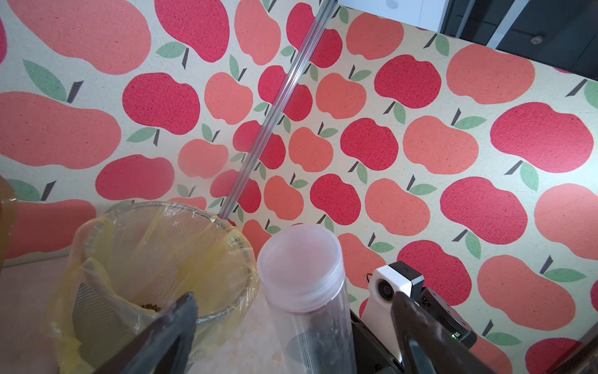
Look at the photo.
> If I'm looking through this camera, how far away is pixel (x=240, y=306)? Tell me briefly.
30.1cm, roughly.
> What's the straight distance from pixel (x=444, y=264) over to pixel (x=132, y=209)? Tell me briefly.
Close to 74.5cm.
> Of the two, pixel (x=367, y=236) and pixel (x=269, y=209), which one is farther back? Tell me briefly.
pixel (x=269, y=209)
